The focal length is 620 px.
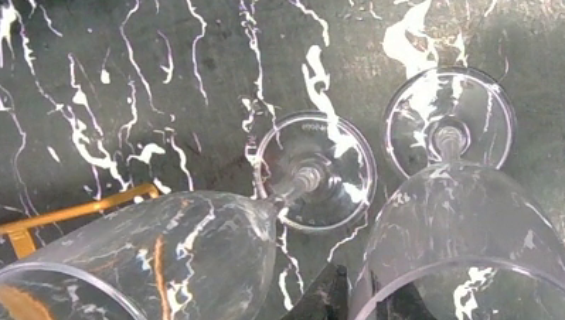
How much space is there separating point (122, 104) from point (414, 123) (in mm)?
166

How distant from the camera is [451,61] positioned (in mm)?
306

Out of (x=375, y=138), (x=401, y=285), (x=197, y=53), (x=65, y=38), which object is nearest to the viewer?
(x=401, y=285)

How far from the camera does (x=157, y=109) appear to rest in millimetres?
365

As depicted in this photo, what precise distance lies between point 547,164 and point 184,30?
20.6 centimetres

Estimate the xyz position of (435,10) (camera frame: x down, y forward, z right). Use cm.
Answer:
(-7.5, 30.4, 7.7)

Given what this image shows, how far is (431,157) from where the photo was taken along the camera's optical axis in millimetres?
318

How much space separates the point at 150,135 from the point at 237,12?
0.09m

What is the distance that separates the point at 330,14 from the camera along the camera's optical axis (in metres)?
0.32

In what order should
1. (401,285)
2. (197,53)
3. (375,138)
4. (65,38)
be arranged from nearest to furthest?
1. (401,285)
2. (375,138)
3. (197,53)
4. (65,38)

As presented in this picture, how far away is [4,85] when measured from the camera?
39.3cm

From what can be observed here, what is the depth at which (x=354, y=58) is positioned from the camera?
322 mm

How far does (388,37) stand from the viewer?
0.31 meters

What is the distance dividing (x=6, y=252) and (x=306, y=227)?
7.83 inches

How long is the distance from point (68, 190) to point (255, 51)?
5.77 inches

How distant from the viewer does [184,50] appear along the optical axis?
352 mm

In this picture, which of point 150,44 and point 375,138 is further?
point 150,44

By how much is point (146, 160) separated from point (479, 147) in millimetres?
189

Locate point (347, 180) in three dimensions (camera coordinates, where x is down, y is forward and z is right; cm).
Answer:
(1.1, 33.4, 3.6)

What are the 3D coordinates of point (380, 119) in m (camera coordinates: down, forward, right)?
(-0.021, 0.323, 0.052)

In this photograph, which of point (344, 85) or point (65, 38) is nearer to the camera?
point (344, 85)

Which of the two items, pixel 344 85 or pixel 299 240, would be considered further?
pixel 299 240

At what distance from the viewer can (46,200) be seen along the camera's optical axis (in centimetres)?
40.1
